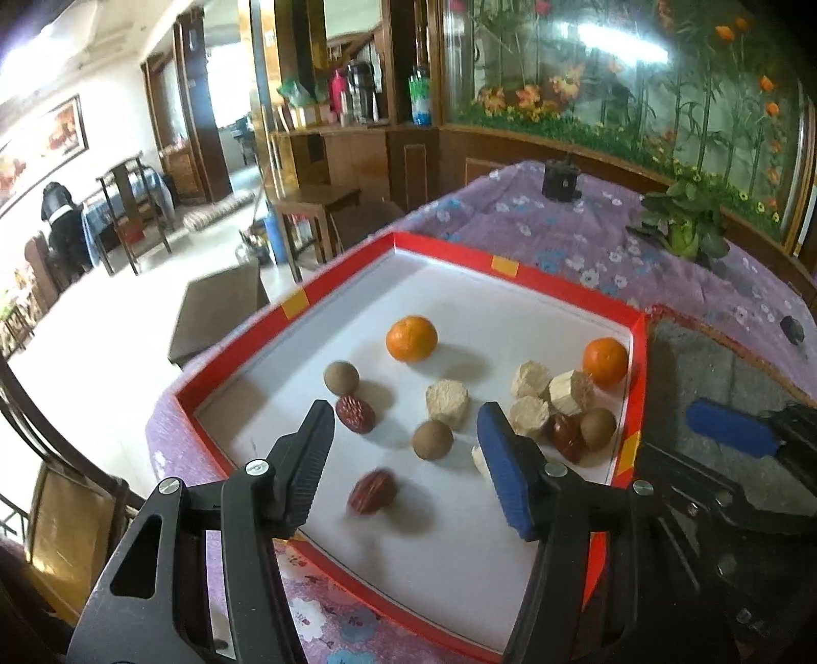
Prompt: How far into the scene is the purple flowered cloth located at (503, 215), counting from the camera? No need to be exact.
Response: 16 in

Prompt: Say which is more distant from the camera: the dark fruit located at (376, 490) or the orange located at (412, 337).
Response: The orange

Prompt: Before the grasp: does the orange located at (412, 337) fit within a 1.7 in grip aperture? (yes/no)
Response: Yes

